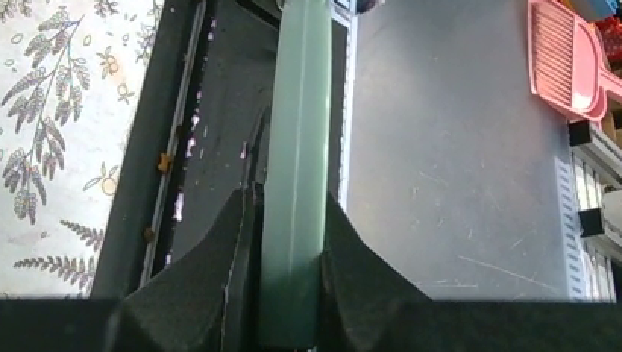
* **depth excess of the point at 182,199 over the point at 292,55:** 8.9in
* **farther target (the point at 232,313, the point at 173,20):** The point at 173,20
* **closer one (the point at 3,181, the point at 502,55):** The point at 3,181
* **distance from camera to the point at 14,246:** 10.9in
